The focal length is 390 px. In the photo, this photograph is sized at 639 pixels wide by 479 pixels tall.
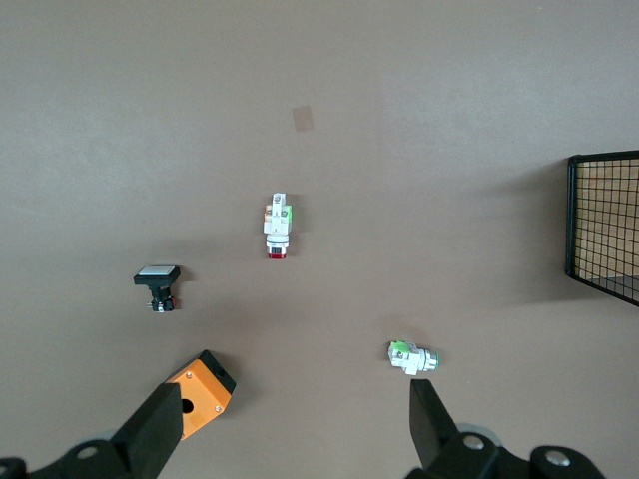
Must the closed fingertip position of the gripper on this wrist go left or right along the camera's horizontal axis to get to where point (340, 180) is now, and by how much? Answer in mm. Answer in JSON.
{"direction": "right", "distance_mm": 34}

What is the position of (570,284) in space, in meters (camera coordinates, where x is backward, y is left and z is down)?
(-0.516, -0.333, 0.055)

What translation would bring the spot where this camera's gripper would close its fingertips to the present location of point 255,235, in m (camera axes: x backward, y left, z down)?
(-0.354, 0.080, -0.074)

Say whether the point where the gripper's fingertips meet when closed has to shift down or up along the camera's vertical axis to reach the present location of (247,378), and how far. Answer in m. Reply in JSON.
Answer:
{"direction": "down", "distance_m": 0.133}

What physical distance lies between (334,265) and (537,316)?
28.6 cm

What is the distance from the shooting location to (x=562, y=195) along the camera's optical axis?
0.495 metres

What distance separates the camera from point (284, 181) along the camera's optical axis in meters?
0.504

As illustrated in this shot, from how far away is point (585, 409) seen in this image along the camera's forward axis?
0.548 meters

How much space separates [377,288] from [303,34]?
0.337 m

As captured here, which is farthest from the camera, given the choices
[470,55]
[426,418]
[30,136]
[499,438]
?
[499,438]

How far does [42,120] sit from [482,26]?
56.9 centimetres

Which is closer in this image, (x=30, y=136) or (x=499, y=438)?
(x=30, y=136)

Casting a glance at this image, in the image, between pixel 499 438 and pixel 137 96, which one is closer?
pixel 137 96

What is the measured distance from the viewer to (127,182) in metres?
0.511

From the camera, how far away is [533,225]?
1.652ft

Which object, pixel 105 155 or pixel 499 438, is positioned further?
pixel 499 438

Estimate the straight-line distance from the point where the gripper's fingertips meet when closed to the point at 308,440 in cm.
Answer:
46.9

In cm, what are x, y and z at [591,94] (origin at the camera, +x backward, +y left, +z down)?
(-47.2, -33.1, -18.4)

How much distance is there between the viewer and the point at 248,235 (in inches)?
20.42

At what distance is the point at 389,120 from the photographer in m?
0.486

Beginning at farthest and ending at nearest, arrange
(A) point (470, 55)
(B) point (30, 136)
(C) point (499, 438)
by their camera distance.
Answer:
(C) point (499, 438)
(B) point (30, 136)
(A) point (470, 55)

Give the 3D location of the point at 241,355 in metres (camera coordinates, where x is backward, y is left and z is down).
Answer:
(-0.551, 0.116, 0.160)

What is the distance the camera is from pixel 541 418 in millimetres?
553

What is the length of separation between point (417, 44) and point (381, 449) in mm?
559

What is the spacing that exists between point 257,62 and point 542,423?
2.079 ft

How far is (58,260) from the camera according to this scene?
1.752 feet

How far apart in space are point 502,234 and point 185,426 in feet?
1.600
